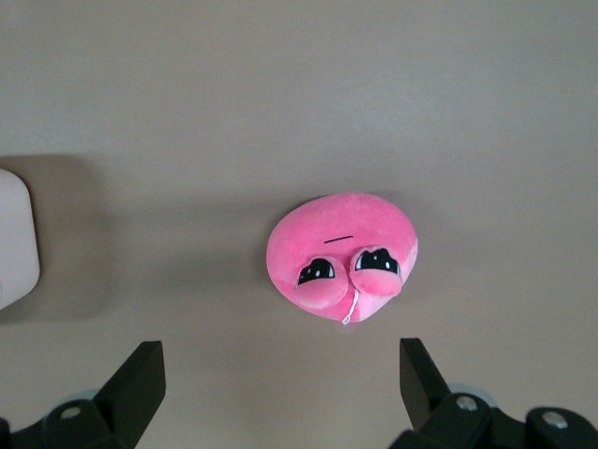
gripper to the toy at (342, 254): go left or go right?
Right
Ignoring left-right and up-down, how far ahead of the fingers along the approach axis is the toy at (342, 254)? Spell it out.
Twenty-eight centimetres
